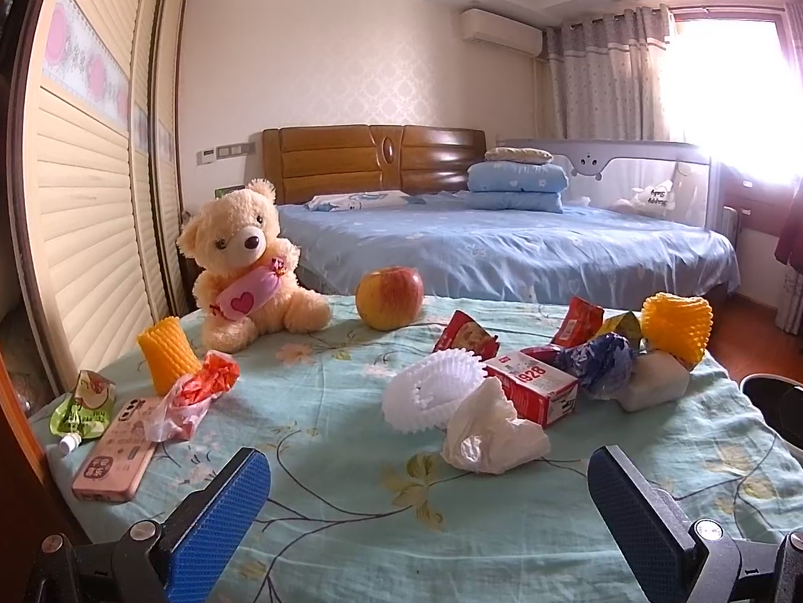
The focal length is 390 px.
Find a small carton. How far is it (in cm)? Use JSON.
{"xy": [533, 391], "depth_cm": 30.8}
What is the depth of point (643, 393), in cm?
30.9
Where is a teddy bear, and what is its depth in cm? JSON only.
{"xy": [245, 263], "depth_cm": 43.1}
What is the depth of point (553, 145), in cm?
234.6
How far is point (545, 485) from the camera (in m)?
0.25
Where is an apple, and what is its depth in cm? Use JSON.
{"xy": [389, 297], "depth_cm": 48.4}
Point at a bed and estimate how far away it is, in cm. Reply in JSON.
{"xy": [445, 553], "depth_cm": 20.0}
